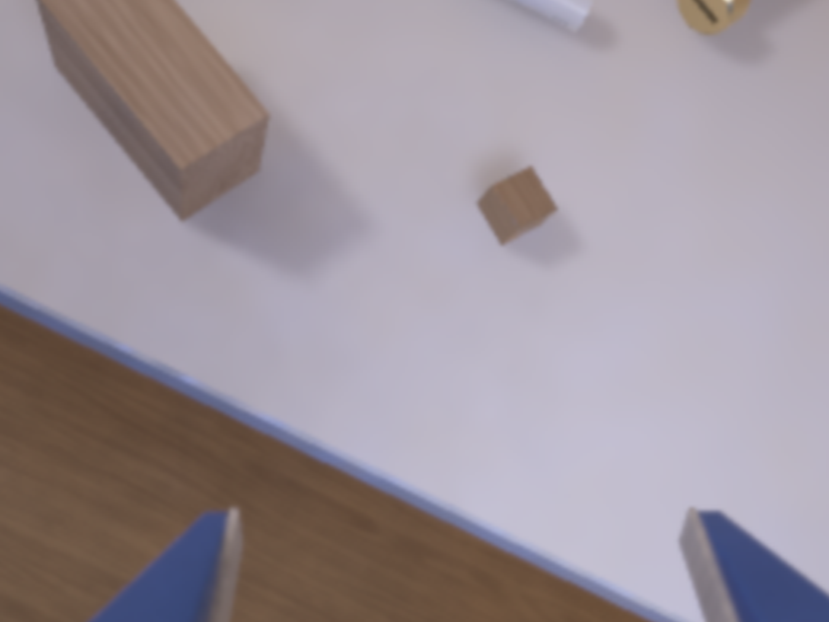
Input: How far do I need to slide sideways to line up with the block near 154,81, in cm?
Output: left 9cm
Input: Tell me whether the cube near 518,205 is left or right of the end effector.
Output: right
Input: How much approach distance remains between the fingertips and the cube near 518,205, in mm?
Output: 208mm
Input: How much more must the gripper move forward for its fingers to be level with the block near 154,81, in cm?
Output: 19cm
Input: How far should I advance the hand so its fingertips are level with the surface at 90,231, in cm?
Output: 19cm
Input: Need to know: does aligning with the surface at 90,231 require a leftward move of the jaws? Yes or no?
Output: yes
